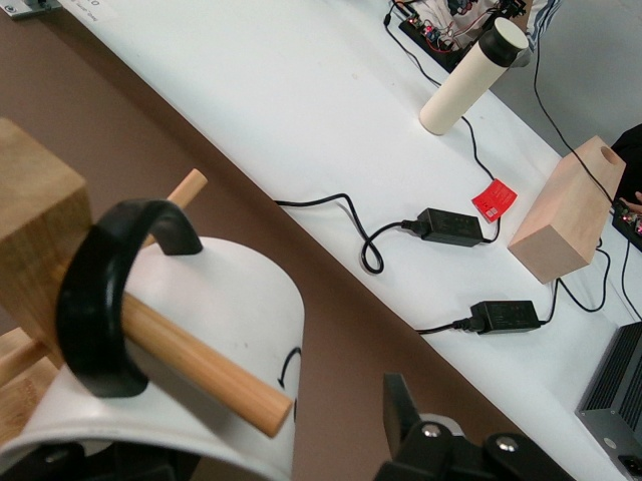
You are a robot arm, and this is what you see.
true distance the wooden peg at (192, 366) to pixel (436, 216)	23 inches
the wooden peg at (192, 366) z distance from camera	4 inches
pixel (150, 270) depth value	5 inches
